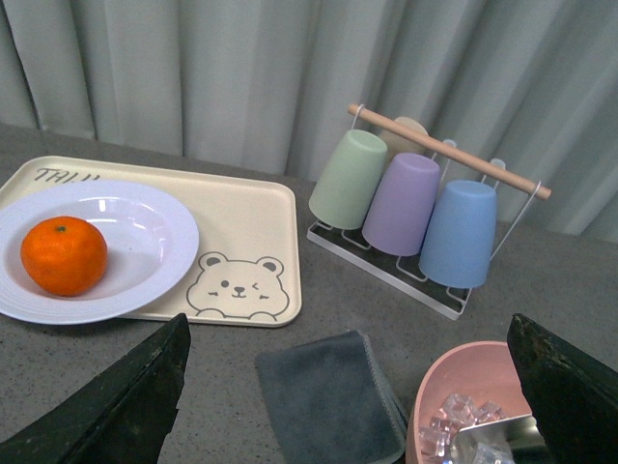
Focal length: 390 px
> For the hand to aim right at the pink bowl at [466, 362], up or down according to its camera?
[1] up
[2] down
[2] down
> What's the camera's distance to the plate at [149, 229]?
[1] 47.8cm
[2] 22.5cm
[3] 10.6cm
[1] 47.8cm
> Fingertips to the orange at [63, 253], what's the distance?
[1] 34.7cm
[2] 136.8cm
[3] 68.9cm
[1] 34.7cm
